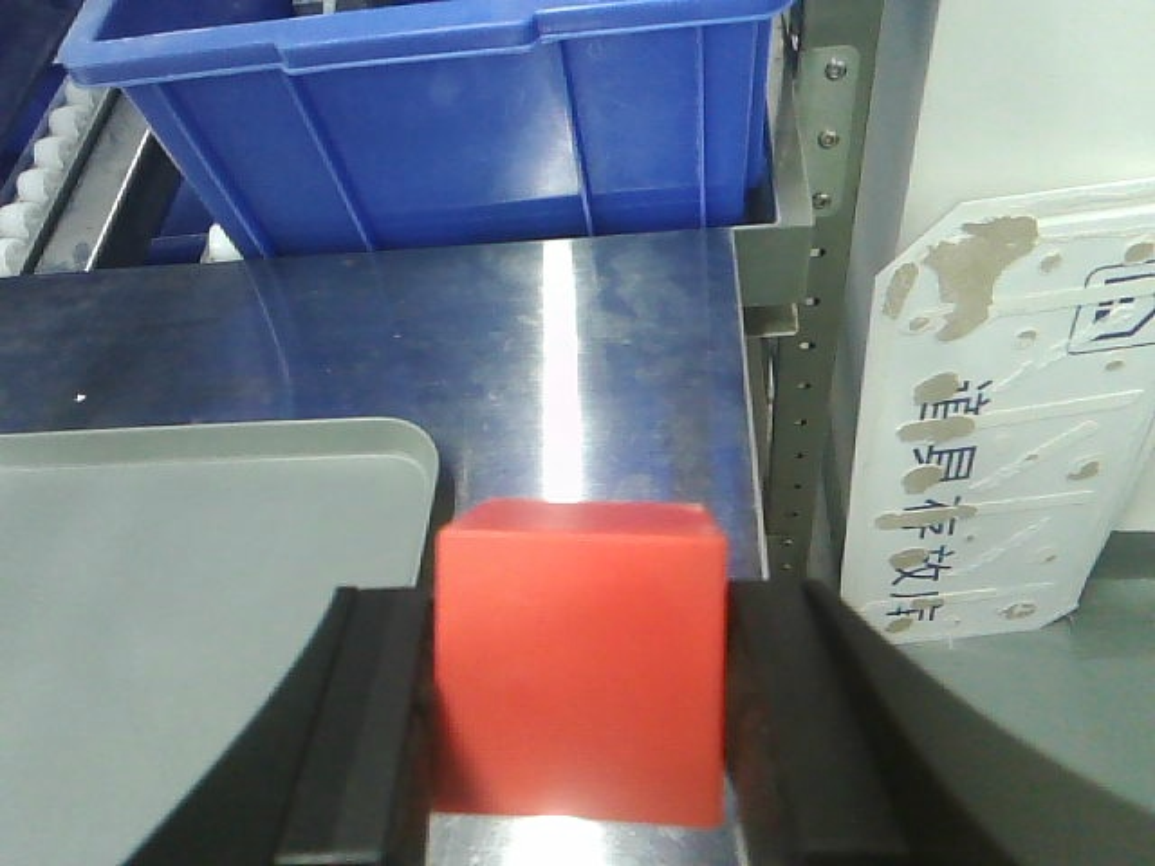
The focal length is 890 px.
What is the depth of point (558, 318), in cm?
46.7
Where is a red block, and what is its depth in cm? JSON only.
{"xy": [580, 621], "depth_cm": 10.1}
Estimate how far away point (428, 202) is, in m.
0.505
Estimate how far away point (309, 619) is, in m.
0.361
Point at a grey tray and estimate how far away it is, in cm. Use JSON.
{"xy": [174, 558], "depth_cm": 39.3}
